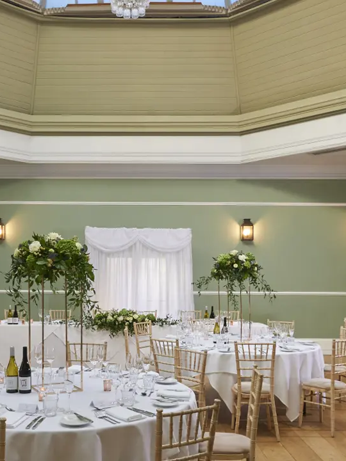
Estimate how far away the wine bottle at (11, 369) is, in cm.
434.8
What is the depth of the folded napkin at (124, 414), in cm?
369.1
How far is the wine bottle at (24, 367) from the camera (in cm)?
429.9
